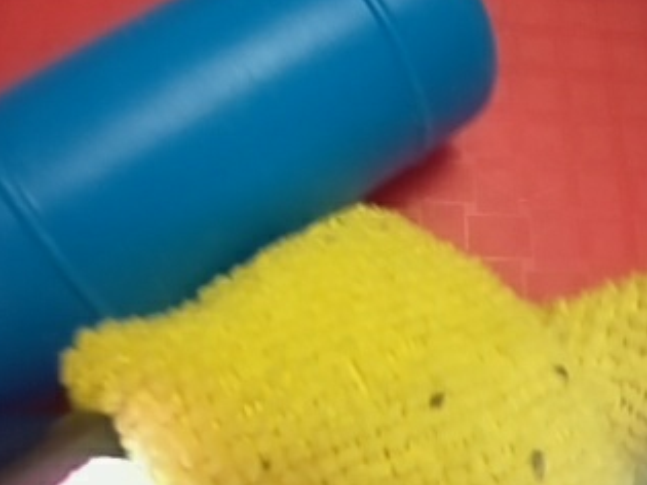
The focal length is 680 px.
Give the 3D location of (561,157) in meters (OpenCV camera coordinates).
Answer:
(0.038, -0.014, 0.105)

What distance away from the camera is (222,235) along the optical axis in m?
0.07

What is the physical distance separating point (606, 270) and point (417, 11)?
2.01 inches

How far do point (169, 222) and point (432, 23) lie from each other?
3.6 centimetres

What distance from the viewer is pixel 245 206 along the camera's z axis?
0.243 ft

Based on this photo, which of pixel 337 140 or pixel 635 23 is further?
pixel 635 23

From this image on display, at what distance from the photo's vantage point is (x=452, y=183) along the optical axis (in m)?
0.10

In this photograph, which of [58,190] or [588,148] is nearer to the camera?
[58,190]

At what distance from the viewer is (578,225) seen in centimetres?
10.2

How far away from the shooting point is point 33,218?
0.219ft

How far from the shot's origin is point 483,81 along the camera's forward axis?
0.08 meters

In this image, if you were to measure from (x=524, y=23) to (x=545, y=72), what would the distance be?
10 mm

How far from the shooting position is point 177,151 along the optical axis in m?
0.07

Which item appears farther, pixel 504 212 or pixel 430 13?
pixel 504 212

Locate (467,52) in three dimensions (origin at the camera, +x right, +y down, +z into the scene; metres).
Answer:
(0.017, -0.022, 0.077)

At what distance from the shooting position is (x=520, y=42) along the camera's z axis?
112 millimetres

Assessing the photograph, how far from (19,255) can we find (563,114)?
0.08 m

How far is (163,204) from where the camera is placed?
0.230ft

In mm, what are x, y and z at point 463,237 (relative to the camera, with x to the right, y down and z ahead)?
(21, -1, 100)
